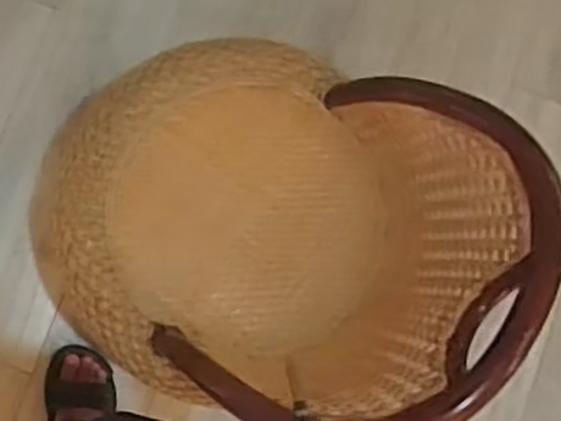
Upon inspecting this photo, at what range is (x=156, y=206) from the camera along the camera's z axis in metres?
1.034

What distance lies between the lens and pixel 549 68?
158.4 cm

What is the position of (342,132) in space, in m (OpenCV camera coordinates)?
(0.072, -0.103, 1.093)

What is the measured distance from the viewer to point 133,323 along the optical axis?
1.011 metres

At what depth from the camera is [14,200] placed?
1280 millimetres

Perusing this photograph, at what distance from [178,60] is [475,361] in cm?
50.6

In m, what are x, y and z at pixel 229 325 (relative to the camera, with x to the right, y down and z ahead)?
(-0.069, 0.146, 1.045)

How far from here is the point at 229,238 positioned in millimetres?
1061

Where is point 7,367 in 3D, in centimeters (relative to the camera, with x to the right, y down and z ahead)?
(-44.7, 26.3, 126.6)

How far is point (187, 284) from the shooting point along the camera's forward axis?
1041 millimetres

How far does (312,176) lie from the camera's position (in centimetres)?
108.1

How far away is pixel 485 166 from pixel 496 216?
5.6 centimetres

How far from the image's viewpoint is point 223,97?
1.065m

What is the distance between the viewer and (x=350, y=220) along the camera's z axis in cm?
108.4

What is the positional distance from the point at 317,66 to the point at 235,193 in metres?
0.210

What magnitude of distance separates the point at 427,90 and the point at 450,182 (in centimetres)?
11.1

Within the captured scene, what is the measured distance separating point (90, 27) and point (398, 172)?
57.9cm

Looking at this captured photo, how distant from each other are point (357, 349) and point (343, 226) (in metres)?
0.158
